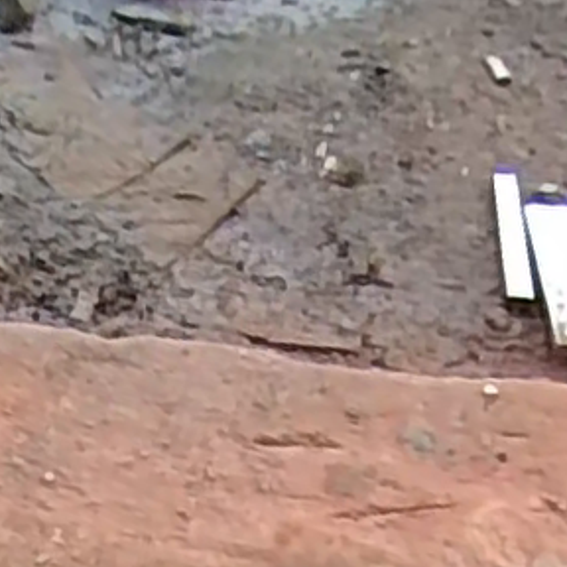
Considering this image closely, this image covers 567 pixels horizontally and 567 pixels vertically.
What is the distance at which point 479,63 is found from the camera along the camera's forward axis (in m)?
0.881

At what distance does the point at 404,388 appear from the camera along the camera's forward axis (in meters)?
0.535

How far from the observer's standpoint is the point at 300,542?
0.482 metres

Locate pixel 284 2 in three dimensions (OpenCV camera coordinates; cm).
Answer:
(0.0, -22.2, 95.3)

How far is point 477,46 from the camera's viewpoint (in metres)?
0.903

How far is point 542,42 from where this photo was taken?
914 millimetres

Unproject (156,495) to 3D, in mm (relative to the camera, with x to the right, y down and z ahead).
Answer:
(-54, 89, 496)

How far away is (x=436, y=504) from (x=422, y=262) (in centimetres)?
27.6

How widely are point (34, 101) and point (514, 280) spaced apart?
361 millimetres

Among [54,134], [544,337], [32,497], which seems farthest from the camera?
[54,134]

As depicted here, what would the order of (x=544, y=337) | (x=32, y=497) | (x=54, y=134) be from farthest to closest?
(x=54, y=134) > (x=544, y=337) > (x=32, y=497)

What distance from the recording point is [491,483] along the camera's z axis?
50.7 cm

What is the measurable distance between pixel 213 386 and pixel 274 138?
1.036 ft

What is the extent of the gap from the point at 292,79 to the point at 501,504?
428 millimetres

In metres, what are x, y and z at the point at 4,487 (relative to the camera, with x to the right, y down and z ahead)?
(-0.119, 0.087, 0.495)

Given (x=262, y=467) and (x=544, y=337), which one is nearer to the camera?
(x=262, y=467)

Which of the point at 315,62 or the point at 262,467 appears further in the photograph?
the point at 315,62

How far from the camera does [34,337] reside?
1.795 ft

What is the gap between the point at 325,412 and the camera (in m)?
0.525

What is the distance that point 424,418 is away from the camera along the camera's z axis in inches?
20.64

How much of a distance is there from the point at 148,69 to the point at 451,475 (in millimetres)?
471

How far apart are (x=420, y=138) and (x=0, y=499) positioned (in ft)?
1.415

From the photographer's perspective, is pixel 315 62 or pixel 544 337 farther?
pixel 315 62
